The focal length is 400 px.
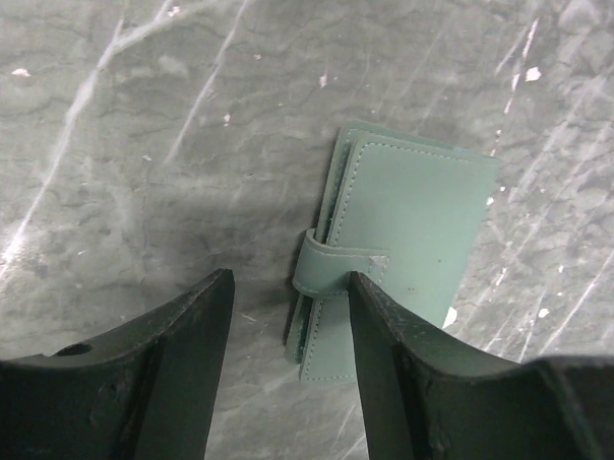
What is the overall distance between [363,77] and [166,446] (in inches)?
5.29

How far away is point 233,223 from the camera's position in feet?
0.49

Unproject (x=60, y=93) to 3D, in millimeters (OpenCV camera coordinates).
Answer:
(-73, -40, 117)

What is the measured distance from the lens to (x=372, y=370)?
0.11m

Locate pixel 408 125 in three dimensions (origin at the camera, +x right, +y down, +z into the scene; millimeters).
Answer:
(42, -43, 165)

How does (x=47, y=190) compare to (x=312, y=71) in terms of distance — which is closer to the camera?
(x=47, y=190)

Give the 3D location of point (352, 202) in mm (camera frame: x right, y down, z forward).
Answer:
(17, -10, 148)

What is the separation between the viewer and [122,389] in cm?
6.7

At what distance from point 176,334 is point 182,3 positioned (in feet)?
0.33

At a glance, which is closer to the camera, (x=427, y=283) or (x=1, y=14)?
(x=1, y=14)

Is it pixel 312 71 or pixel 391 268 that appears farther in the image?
pixel 391 268

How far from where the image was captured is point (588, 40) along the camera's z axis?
188 millimetres

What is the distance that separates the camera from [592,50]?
0.19m

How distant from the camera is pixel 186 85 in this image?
12.9cm

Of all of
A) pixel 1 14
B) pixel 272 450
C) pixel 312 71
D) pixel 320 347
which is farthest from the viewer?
pixel 272 450

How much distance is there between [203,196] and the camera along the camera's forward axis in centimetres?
14.2

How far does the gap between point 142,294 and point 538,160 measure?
194mm

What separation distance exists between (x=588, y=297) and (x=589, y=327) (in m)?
0.03

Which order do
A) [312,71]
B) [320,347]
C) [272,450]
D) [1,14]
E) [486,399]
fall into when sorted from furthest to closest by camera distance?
1. [272,450]
2. [320,347]
3. [312,71]
4. [1,14]
5. [486,399]

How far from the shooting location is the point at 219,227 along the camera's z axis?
0.486ft

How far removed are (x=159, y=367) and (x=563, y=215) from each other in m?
0.23

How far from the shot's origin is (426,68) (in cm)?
16.0

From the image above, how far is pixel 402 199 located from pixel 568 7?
0.401ft
